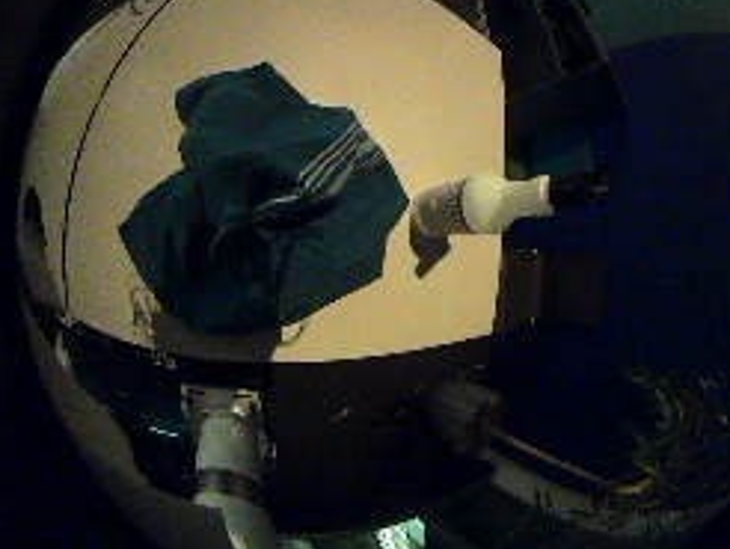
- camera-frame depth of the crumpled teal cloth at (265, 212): 6.1 in
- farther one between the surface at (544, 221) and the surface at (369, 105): The surface at (544, 221)
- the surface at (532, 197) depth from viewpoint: 6.6 in
